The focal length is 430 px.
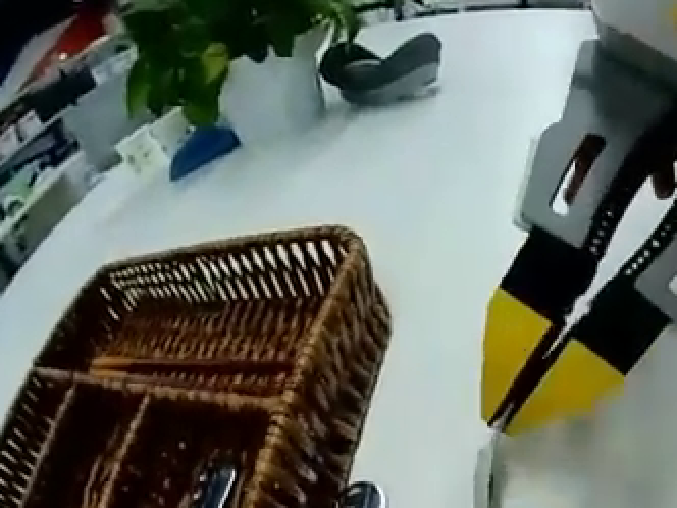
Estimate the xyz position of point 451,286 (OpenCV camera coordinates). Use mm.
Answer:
(61, 18, 227)

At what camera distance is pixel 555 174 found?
0.11 m

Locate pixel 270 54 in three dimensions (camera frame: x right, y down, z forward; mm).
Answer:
(-99, -242, 484)

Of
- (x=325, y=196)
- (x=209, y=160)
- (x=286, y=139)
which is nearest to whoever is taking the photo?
(x=325, y=196)

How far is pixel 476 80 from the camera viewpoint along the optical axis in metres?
0.54

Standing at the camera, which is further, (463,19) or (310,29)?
(463,19)

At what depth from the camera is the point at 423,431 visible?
0.16 m

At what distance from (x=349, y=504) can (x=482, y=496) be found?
0.05 meters

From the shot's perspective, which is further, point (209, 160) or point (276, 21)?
point (209, 160)

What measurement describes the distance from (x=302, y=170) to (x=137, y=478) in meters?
0.33

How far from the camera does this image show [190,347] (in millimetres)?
263

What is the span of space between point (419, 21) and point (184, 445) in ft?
5.04

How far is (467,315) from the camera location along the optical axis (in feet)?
0.68

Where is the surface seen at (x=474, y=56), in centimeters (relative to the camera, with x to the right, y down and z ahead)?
(20.5, -36.1, 68.6)

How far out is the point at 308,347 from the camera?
6.09 inches

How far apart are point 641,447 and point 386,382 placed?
11.6 centimetres

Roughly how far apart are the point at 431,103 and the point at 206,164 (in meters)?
0.32

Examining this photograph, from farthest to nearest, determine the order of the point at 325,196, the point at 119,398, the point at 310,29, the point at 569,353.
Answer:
the point at 310,29 > the point at 325,196 > the point at 119,398 > the point at 569,353

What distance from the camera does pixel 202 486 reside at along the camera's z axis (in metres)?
0.18

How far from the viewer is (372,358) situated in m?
0.20

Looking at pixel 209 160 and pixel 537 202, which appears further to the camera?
pixel 209 160

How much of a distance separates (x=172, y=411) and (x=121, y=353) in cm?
15.0

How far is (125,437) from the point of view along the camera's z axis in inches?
6.43
